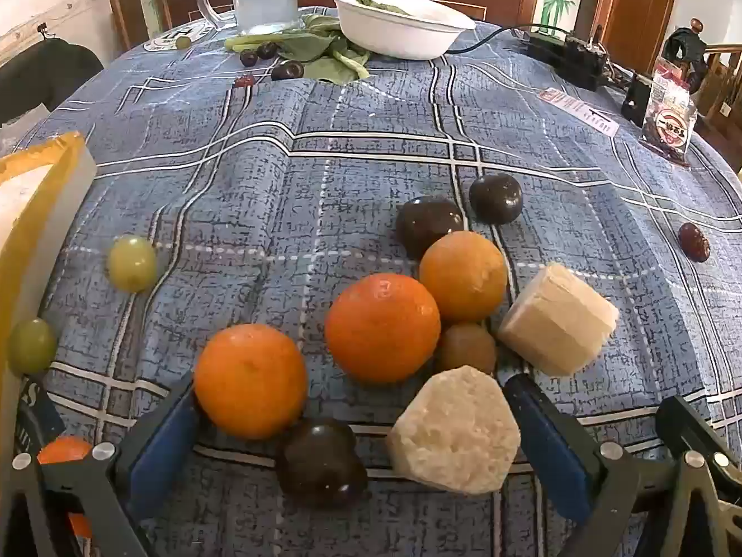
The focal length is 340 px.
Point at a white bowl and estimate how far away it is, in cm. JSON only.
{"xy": [423, 33], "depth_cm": 24.6}
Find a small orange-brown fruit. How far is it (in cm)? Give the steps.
Pixel: (464, 268)
Edge pixels: (442, 237), (488, 314)
Size in the image = √((488 - 442)² + (314 - 237)²) = 90 px
Actual size ≈ 3.1 cm
Distance = focal length × actual size / size in the image = 340 × 3.1 / 90 = 11.7 cm
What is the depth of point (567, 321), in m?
0.091
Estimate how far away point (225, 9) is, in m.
0.811
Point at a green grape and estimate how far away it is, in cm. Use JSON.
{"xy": [131, 263], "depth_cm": 12.4}
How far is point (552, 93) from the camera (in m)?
0.271
